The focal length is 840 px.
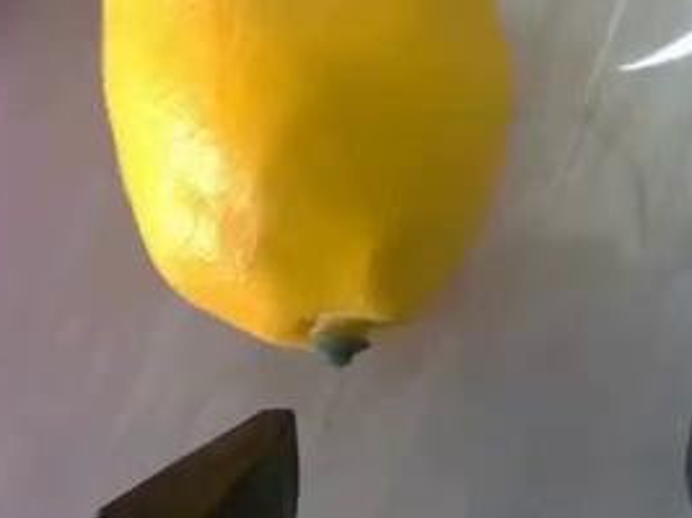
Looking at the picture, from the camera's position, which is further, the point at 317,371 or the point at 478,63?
the point at 317,371

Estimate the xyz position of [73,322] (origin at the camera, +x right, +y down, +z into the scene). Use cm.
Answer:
(-4.2, 1.0, 13.5)

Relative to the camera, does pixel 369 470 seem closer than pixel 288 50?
No

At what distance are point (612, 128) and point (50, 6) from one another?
9.0 cm

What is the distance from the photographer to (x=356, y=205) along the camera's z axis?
0.091 metres

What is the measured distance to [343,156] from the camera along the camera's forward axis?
0.090 m

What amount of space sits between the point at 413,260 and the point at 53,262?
68 millimetres

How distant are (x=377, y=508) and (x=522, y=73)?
0.224 ft

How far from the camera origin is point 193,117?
0.091 metres

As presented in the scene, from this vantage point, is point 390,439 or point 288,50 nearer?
point 288,50

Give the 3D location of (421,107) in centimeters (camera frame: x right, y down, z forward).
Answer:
(0.9, -1.7, 9.4)

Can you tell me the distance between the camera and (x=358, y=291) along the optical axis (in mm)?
91

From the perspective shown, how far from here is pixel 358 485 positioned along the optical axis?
125mm

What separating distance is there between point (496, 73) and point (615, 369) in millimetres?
47

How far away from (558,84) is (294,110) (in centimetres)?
5.1

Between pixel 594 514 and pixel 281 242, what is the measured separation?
6.4 cm

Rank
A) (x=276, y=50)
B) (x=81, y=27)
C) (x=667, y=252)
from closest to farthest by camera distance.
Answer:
(x=276, y=50) < (x=667, y=252) < (x=81, y=27)

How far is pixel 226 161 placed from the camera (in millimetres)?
89

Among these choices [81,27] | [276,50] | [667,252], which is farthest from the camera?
[81,27]

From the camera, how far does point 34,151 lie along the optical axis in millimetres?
138

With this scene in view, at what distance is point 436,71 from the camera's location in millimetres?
95

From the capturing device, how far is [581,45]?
0.123 meters

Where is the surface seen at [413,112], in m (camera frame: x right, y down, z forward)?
(0.008, -0.016, 0.093)
